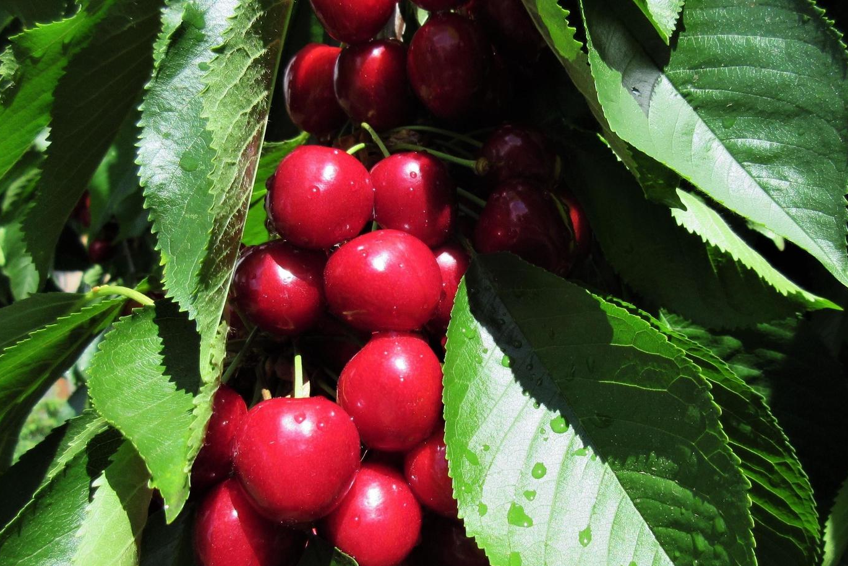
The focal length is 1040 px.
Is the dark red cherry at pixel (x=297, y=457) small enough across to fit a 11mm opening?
Nope

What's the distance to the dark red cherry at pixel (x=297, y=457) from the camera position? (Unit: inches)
Approximately 8in

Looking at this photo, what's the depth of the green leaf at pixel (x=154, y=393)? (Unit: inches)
Approximately 8in

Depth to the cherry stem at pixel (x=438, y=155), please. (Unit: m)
Approximately 0.23m

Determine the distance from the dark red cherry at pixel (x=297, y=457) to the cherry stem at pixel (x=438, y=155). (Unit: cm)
Approximately 8cm

